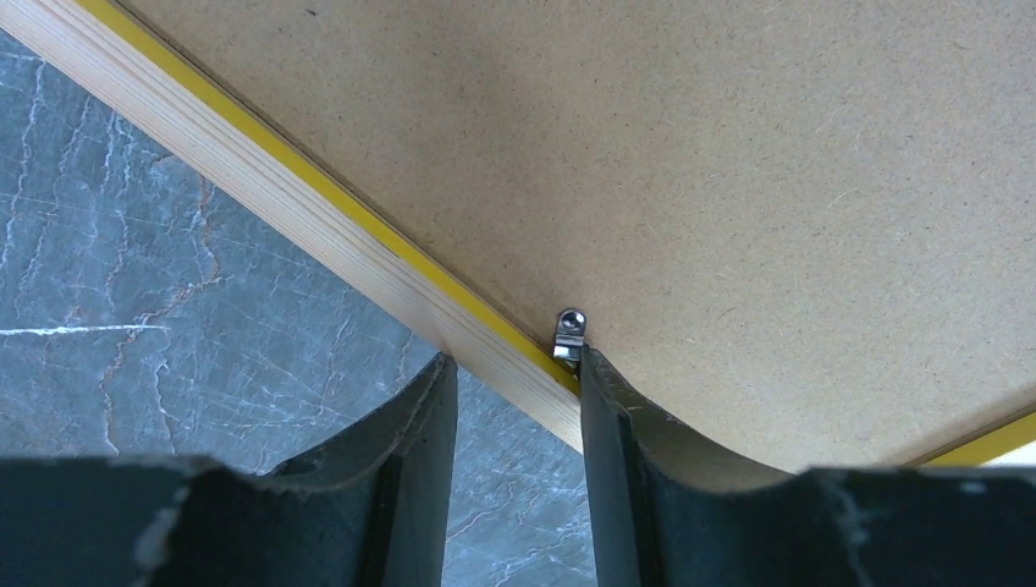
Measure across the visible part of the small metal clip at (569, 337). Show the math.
Actual size ≈ 1.6 cm
Opposite edges: (566, 363), (574, 308)
Size in the image = √((574 - 566)² + (363 - 308)²) = 56 px
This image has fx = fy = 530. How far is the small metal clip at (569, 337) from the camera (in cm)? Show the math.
Depth = focal length · actual size / size in the image = 530 · 1.6 / 56 = 15.1 cm
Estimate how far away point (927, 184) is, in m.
0.129
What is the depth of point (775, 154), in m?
0.127
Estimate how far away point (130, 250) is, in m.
0.152
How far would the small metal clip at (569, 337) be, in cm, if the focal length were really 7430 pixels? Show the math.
Depth = focal length · actual size / size in the image = 7430 · 1.6 / 56 = 212.3 cm
